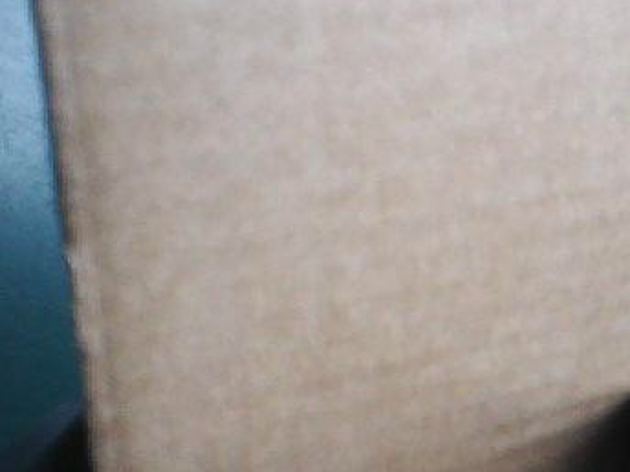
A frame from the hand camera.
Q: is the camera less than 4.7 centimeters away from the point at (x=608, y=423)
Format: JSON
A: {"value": false}
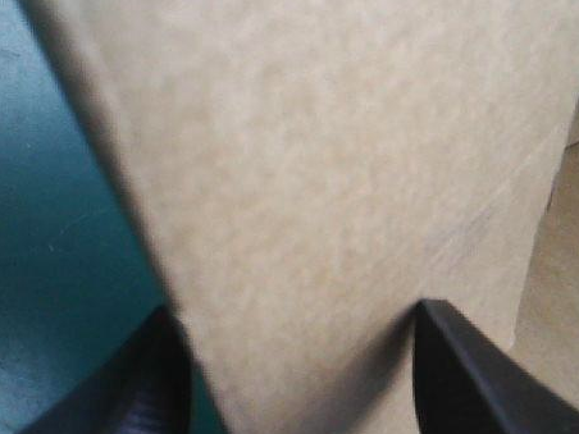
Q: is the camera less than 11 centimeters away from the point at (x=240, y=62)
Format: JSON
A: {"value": true}
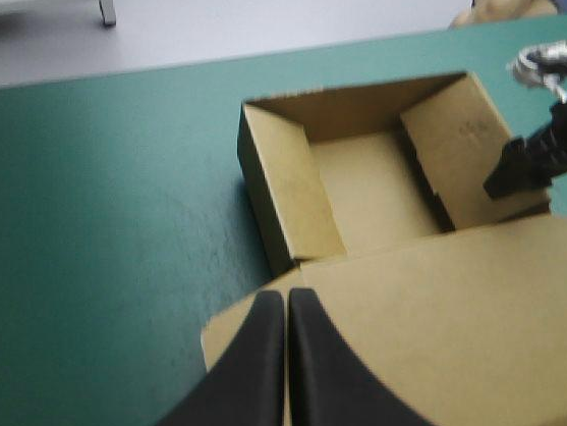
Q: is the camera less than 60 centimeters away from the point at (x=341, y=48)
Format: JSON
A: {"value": false}
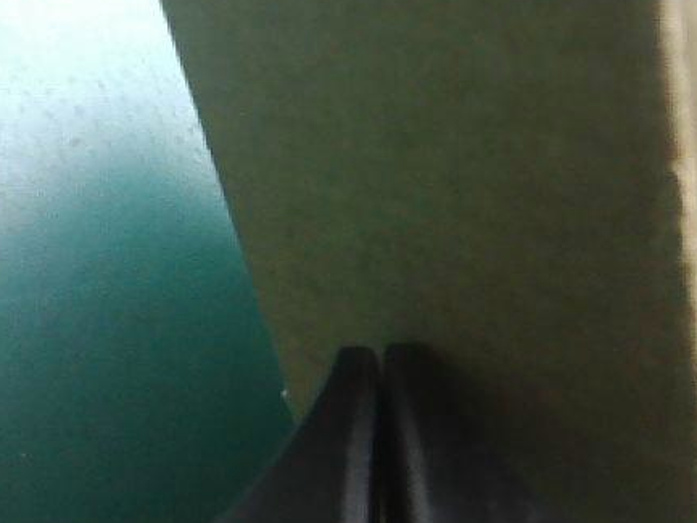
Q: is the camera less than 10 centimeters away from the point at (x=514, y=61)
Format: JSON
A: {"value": true}
